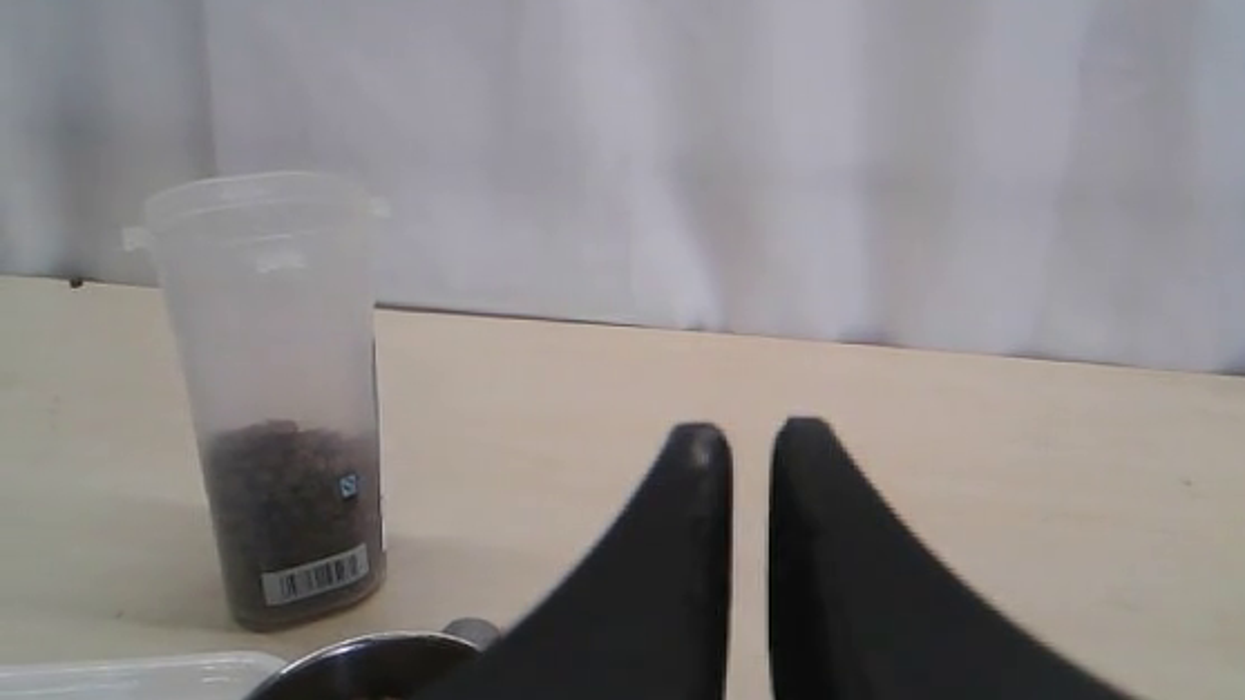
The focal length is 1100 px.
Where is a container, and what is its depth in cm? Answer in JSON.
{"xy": [264, 253], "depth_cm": 37.4}
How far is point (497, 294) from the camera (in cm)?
70.6
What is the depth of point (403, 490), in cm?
53.1
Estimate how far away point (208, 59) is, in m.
0.66
